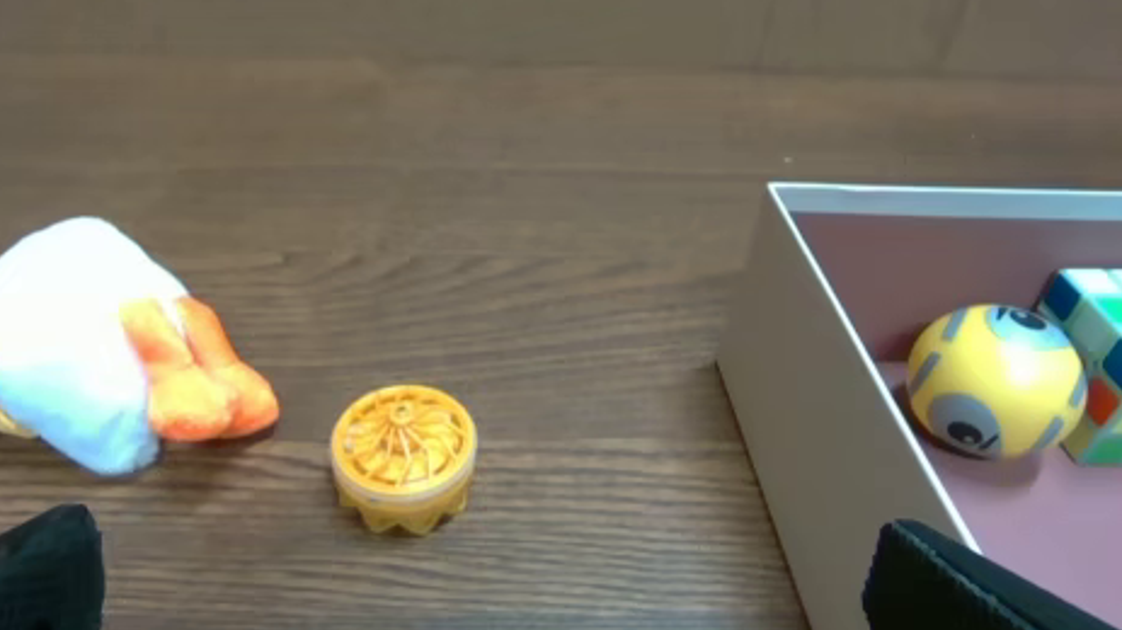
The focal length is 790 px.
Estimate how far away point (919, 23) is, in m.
0.59
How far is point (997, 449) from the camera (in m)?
0.28
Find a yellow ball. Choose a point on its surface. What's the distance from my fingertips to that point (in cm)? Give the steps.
Where the fingertips would meet: at (482, 546), depth ≈ 9.5 cm
Yellow ball: at (997, 371), depth ≈ 27.7 cm
Ahead = object depth − fingertip depth = 27.7 − 9.5 = 18.2 cm
Right of the fingertips ≈ 18.1 cm
Down from the fingertips ≈ 0.3 cm
Total distance = √(ahead² + right² + down²) = √(18.2² + 18.1² + 0.3²) = 25.7 cm
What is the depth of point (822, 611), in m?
0.24
